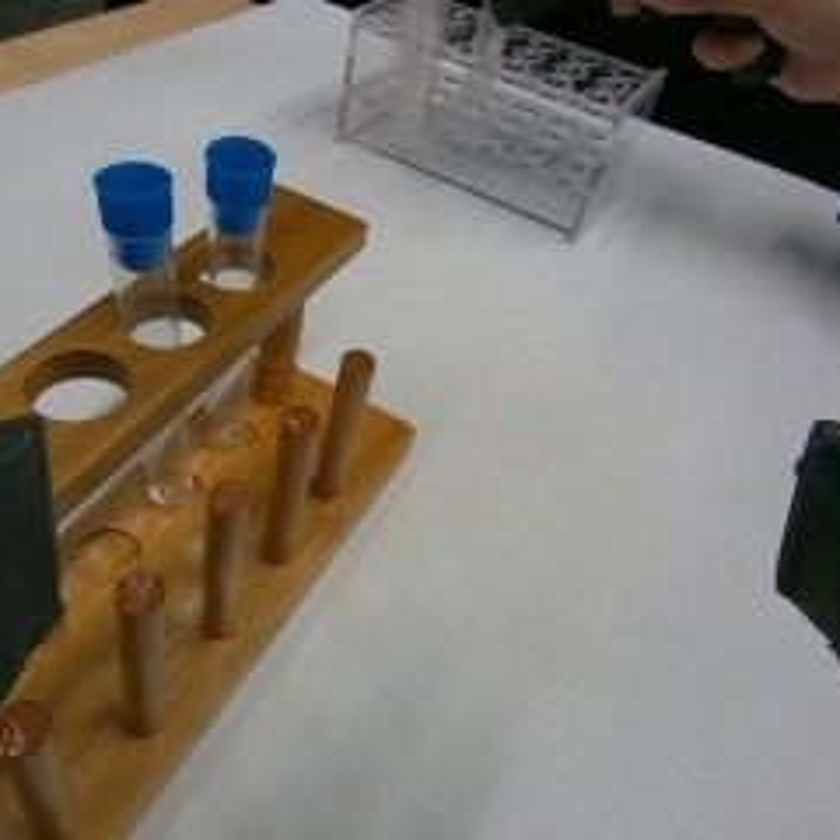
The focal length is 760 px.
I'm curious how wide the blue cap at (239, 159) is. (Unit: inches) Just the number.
0.6
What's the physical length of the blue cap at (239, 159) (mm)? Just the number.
22
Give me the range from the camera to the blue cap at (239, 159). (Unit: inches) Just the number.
6.9
